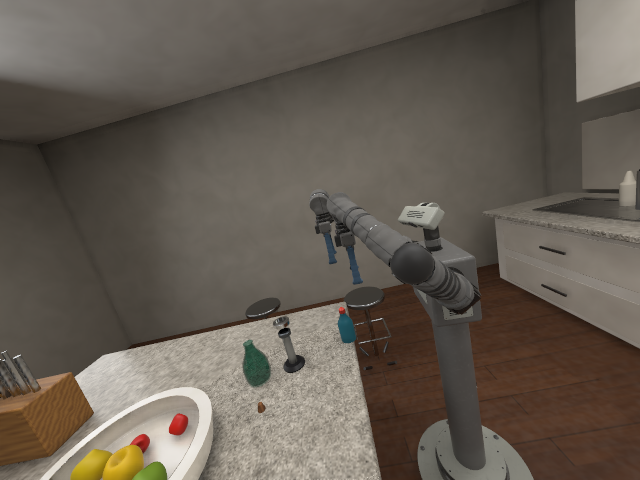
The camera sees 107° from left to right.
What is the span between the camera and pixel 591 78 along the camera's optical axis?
1.816 meters

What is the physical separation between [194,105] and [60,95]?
4.018 feet

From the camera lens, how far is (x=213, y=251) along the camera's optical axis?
3485 millimetres

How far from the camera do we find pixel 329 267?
3.514 meters

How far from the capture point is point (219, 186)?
3.279 meters

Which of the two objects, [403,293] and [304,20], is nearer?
[304,20]

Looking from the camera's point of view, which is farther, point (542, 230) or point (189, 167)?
point (189, 167)

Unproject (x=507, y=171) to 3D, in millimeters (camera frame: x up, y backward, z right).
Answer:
(921, -3182, 2520)

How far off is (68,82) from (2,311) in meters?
2.469

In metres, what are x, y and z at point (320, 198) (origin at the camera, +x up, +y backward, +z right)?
(0.168, -0.957, 0.002)

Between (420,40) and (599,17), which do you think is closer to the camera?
(599,17)

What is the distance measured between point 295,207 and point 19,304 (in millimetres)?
3314

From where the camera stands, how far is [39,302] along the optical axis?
9.278 ft

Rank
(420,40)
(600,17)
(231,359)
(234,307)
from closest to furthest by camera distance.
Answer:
(231,359), (600,17), (420,40), (234,307)

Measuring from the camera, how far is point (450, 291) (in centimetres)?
63.1

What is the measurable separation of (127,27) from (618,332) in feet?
14.152

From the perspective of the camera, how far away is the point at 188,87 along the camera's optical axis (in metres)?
2.757

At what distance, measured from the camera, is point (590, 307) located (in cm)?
193.5

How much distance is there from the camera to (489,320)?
2373 mm

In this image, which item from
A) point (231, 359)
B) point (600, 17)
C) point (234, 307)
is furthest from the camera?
point (234, 307)

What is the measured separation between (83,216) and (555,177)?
254.90 inches

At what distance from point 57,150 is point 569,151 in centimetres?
654.5

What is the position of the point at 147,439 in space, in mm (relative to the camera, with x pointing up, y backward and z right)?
(-685, -813, -592)
